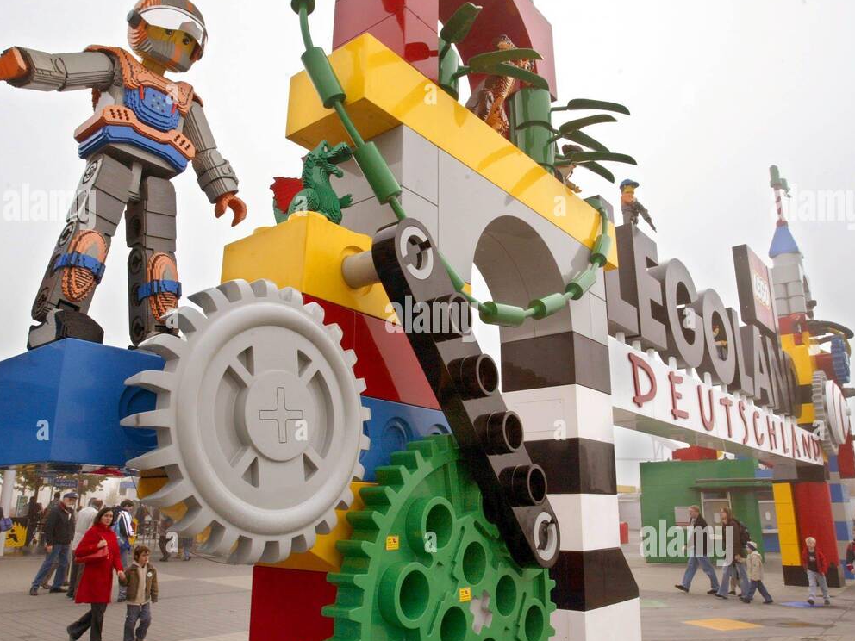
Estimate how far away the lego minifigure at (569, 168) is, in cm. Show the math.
Edges: (575, 144), (573, 192)
Actual span ≈ 35.2 cm
Apparent span = √((575 - 573)² + (192 - 144)²) = 48 px
Focal length ≈ 630 px
Depth = focal length × actual span / apparent span = 630 × 35.2 / 48 = 462.0 cm
